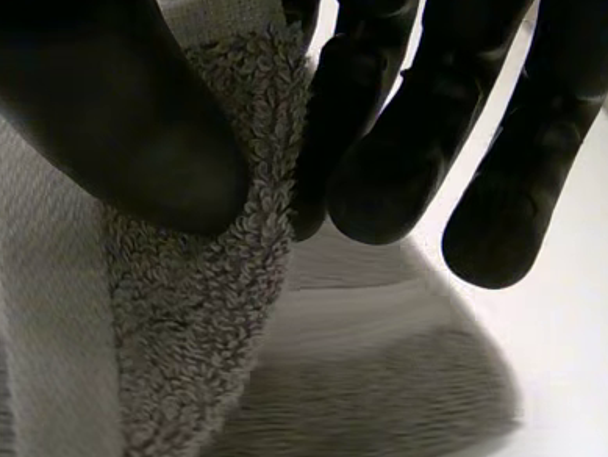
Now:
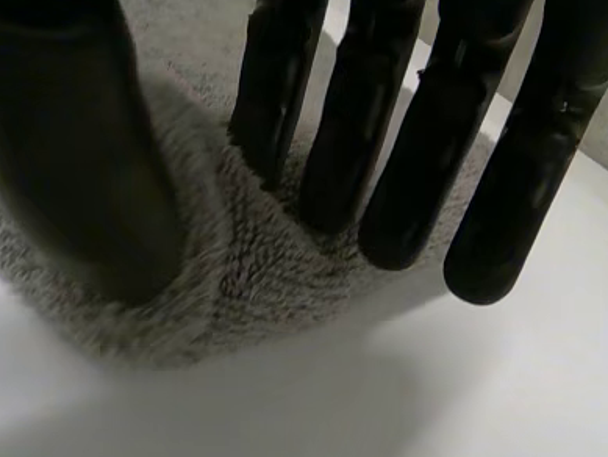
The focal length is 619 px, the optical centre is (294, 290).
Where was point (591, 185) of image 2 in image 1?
out of view
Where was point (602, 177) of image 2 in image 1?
out of view
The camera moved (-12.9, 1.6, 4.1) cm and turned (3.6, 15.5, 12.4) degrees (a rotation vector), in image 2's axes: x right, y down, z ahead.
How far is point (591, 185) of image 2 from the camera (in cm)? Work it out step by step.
Match in image 1: out of view, so can't triangulate
Depth by eye ≈ 52.8 cm
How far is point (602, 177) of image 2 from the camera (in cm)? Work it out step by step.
Match in image 1: out of view, so can't triangulate
Depth by eye ≈ 56.8 cm
